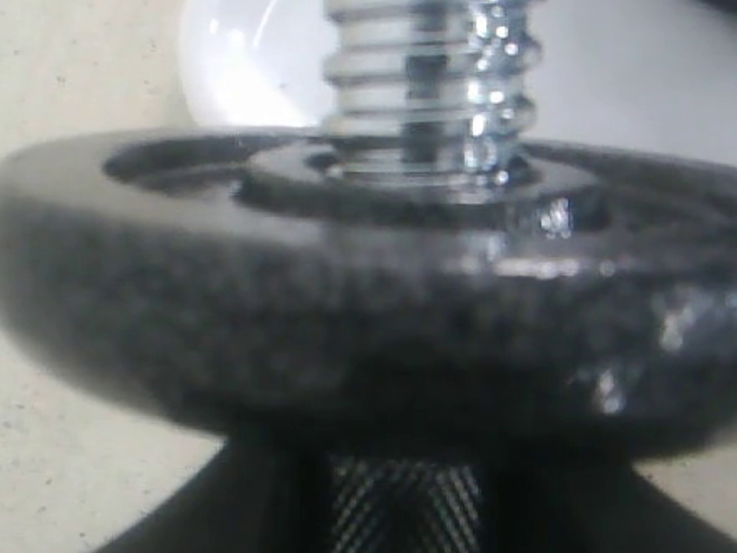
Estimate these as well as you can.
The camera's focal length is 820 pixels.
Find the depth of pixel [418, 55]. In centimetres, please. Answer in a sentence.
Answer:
It's roughly 9.5 centimetres from the lens.
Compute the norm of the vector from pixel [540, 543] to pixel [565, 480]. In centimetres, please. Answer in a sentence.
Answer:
It's about 0.7 centimetres.
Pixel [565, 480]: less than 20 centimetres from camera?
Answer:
yes
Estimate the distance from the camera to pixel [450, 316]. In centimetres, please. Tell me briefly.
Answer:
Roughly 7.5 centimetres from the viewpoint.
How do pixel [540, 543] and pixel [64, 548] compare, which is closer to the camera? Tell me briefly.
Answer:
pixel [540, 543]
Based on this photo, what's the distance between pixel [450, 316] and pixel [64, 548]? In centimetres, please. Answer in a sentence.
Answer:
They're about 13.8 centimetres apart.
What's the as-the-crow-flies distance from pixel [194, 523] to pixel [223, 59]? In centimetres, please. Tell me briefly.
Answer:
Just about 12.6 centimetres.
